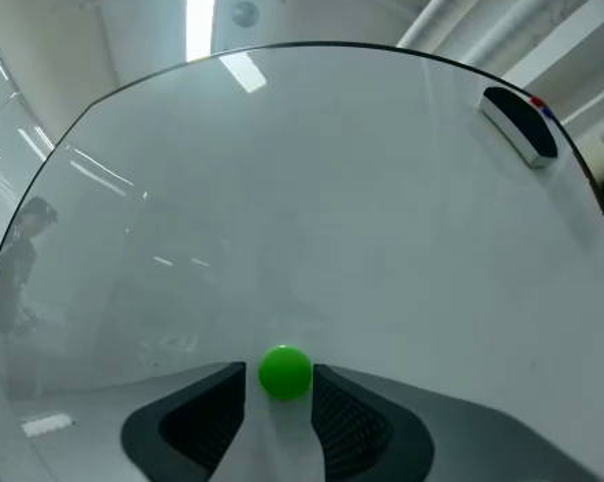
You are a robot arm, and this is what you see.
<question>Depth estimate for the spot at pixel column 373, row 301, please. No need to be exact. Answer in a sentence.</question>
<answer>Measured from the camera, the spot at pixel column 373, row 301 is 5 in away.</answer>
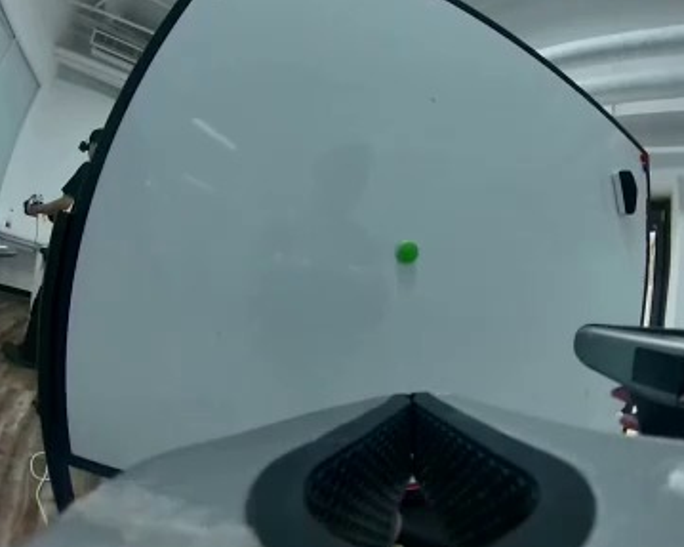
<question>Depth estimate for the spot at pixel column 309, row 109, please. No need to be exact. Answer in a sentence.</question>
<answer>Measured from the camera, the spot at pixel column 309, row 109 is 14 in away.</answer>
